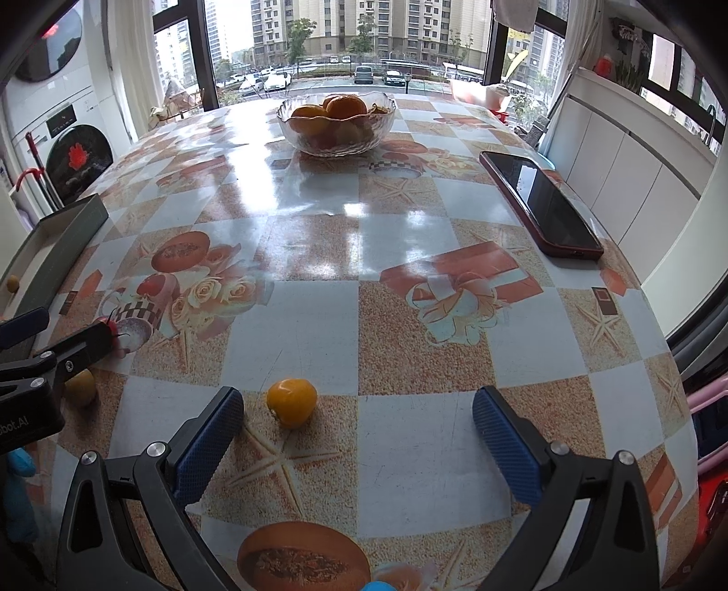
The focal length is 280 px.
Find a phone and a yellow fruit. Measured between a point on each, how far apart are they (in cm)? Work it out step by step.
Phone: at (544, 210), depth: about 19.0 cm
Yellow fruit: at (291, 398), depth: about 10.1 cm
Gap in the image plane: about 22.2 cm
Depth gap = 19.0 - 10.1 = 8.9 cm
Straight-line distance = sqrt(gap in the image plane^2 + depth gap^2) = sqrt(22.2^2 + 8.9^2) = 23.9 cm
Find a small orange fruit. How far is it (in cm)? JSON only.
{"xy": [347, 105], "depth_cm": 21.0}
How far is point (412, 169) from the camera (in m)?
0.23
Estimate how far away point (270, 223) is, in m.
0.19
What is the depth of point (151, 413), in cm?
10.7
